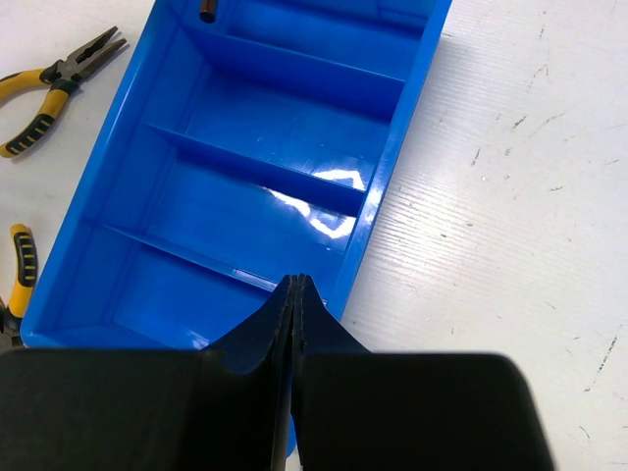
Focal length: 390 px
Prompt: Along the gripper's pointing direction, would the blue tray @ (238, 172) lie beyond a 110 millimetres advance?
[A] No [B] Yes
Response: B

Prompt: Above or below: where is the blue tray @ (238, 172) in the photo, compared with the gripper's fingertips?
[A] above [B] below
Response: A

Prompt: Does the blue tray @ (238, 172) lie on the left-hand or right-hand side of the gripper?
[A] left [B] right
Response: A

